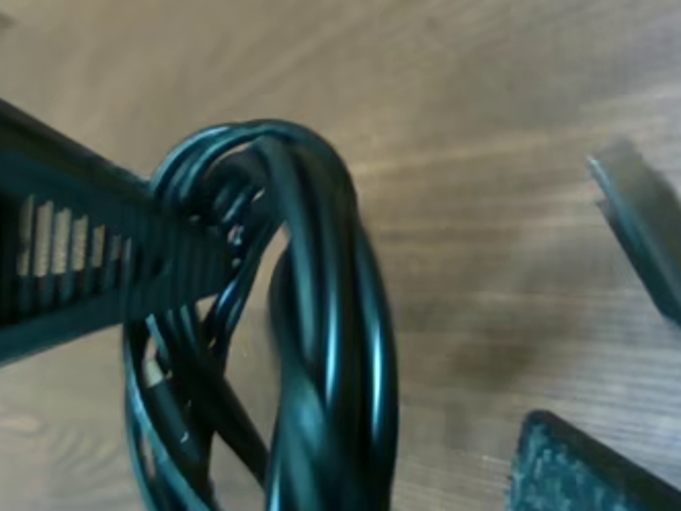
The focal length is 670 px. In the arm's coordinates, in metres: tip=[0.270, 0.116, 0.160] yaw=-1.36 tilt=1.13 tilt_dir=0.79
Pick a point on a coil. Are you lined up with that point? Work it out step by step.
Coil: pixel (314, 325)
Spot straight below the gripper: (269, 444)
Error right in the image: about 0.008 m
Error up in the image: about 0.017 m
Image right, in the arm's axes = (cos(yaw), sin(yaw)) = (cos(-1.36), sin(-1.36)) = (0.209, -0.978)
Image up, in the arm's axes = (-sin(yaw), cos(yaw)) = (0.978, 0.209)
Move = error right * image right + error up * image up = 0.008 * (0.209, -0.978) + 0.017 * (0.978, 0.209) = (0.018, -0.004) m
Goal = tip + move = (0.270, 0.116) + (0.018, -0.004) = (0.288, 0.112) m
Distance to move = sqrt(0.018^2 + (-0.004)^2) = 0.018 m
Lined up (within 0.02 m)? 0.018 < 0.02, so yes
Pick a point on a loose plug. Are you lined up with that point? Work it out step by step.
Loose plug: pixel (649, 212)
Spot straight below the gripper: (269, 444)
Error right in the image: about 0.009 m
Error up in the image: about 0.082 m
Image right, in the arm's axes = (cos(yaw), sin(yaw)) = (cos(-1.36), sin(-1.36)) = (0.209, -0.978)
Image up, in the arm's axes = (-sin(yaw), cos(yaw)) = (0.978, 0.209)
Move = error right * image right + error up * image up = 0.009 * (0.209, -0.978) + 0.082 * (0.978, 0.209) = (0.082, 0.008) m
Goal = tip + move = (0.270, 0.116) + (0.082, 0.008) = (0.352, 0.124) m
Distance to move = sqrt(0.082^2 + 0.008^2) = 0.082 m
Lined up (within 0.02 m)? 0.082 >= 0.02, so no
